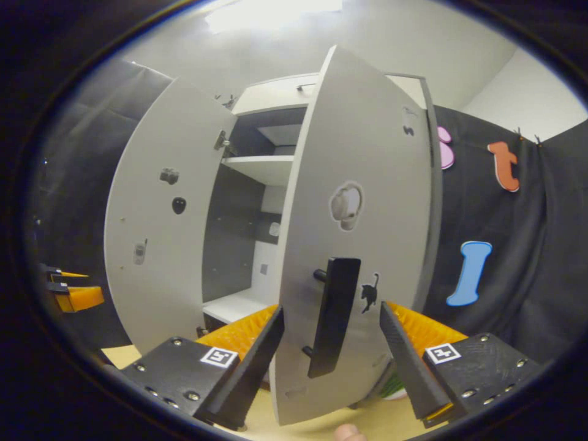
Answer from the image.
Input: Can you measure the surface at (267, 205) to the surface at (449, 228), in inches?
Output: 27.3
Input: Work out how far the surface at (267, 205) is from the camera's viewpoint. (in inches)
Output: 27.4
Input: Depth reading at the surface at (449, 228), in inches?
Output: 22.6
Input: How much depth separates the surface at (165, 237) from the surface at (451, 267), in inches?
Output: 9.3
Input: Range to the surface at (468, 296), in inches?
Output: 20.7
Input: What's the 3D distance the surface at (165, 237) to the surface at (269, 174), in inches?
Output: 13.3
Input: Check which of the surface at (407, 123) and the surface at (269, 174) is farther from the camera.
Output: surface at (269, 174)
